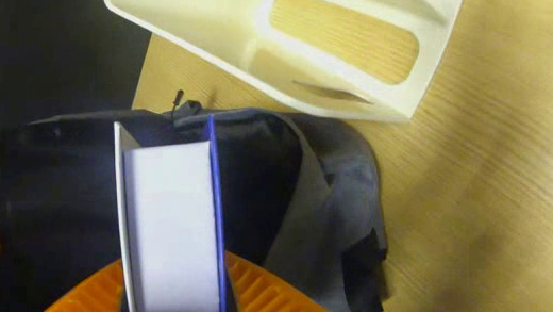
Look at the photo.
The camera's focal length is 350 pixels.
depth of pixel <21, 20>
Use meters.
about 0.360 meters
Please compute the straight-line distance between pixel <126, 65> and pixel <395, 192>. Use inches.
about 20.8 inches
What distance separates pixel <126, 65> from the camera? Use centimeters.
about 56.1 centimeters
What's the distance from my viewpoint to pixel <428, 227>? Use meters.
about 0.237 meters
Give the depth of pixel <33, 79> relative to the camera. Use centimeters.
about 43.7 centimeters
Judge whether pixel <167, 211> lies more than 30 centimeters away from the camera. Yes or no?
no
